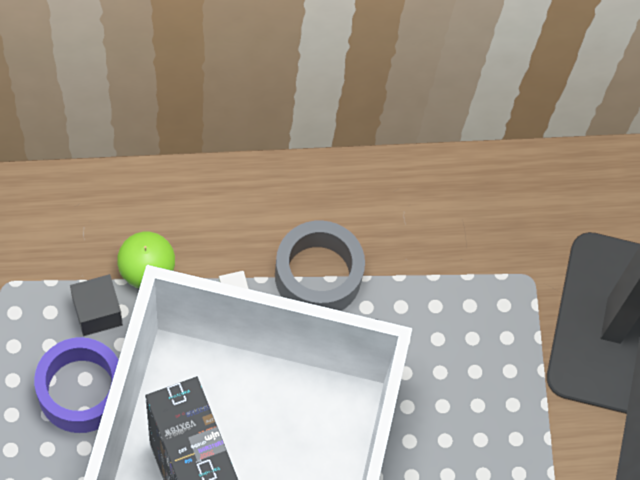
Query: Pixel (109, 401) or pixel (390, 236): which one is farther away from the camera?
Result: pixel (390, 236)
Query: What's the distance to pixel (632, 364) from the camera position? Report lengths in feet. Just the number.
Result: 6.7
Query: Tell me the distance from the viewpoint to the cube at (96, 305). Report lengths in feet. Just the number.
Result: 6.5
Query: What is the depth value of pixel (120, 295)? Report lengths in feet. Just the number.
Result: 6.7
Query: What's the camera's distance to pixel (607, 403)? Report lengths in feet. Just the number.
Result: 6.7
